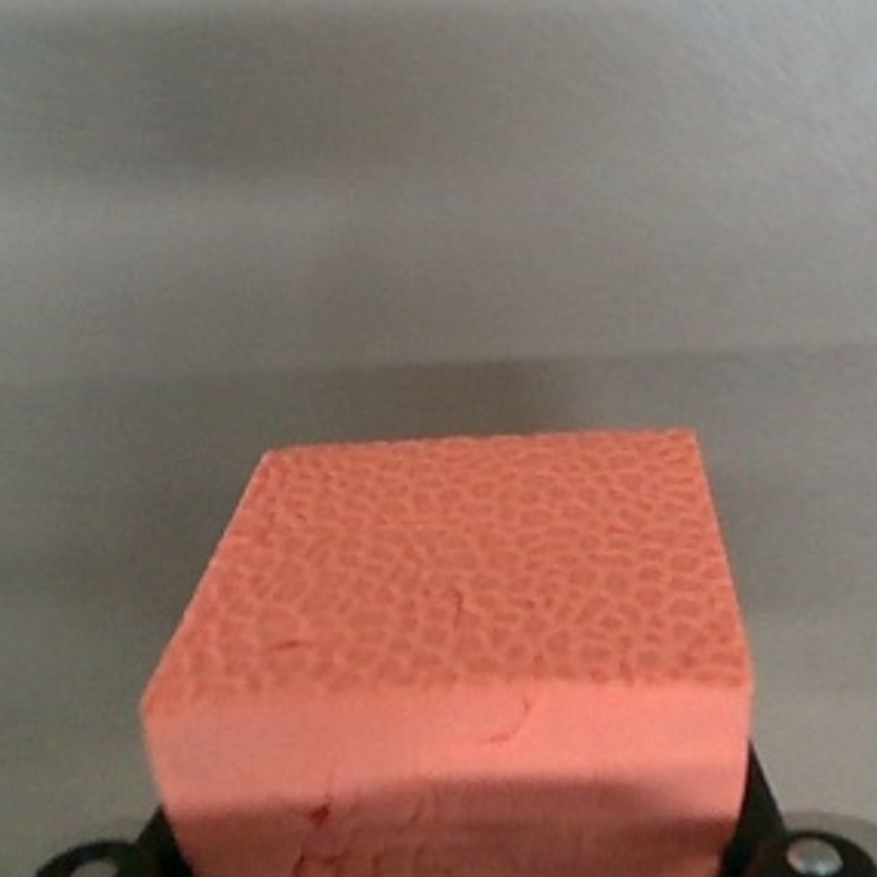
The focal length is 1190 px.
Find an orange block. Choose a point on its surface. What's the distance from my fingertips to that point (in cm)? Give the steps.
Where the fingertips would meet: at (484, 749), depth ≈ 16.4 cm
Orange block: at (449, 697), depth ≈ 11.7 cm
Forward = object depth - fingertip depth = 11.7 - 16.4 = -4.7 cm
Right of the fingertips ≈ 0.0 cm
Down from the fingertips ≈ -2.2 cm
Total distance = √(forward² + right² + down²) = √((-4.7)² + 0.0² + (-2.2)²) = 5.2 cm
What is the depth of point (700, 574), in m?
0.13
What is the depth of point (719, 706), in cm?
11.6
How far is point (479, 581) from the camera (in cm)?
13.3
